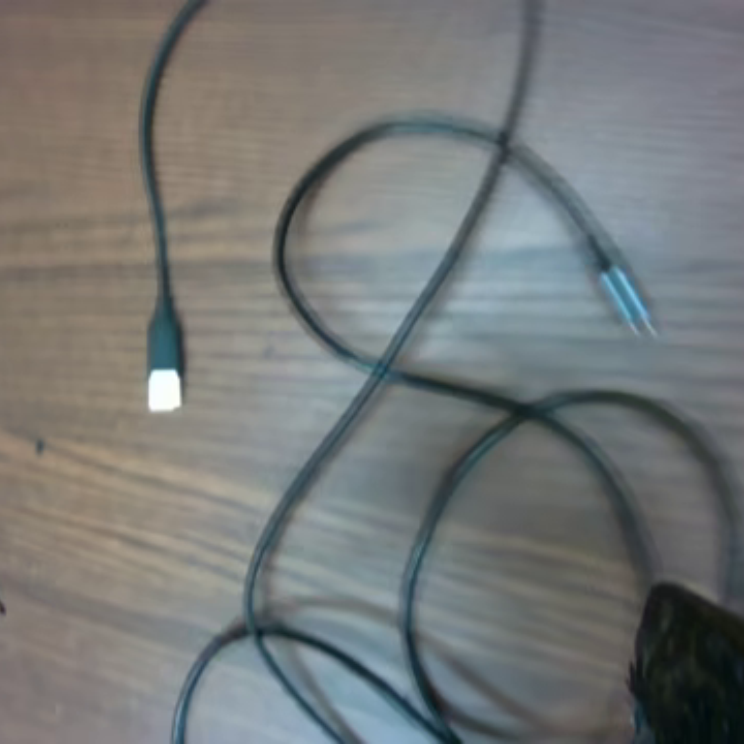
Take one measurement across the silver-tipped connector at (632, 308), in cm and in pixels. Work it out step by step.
True size ≈ 3.1 cm
Edges: (606, 269), (651, 336)
Size in the image = √((651 - 606)² + (336 - 269)²) = 81 px
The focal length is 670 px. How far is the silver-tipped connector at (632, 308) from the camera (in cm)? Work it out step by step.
Distance = focal length × true size / size in the image = 670 × 3.1 / 81 = 25.6 cm
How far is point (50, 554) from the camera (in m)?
0.326
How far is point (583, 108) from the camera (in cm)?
26.1
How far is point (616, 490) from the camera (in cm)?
26.1
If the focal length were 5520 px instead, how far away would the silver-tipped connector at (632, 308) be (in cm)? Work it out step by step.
Distance = focal length × true size / size in the image = 5520 × 3.1 / 81 = 211.3 cm
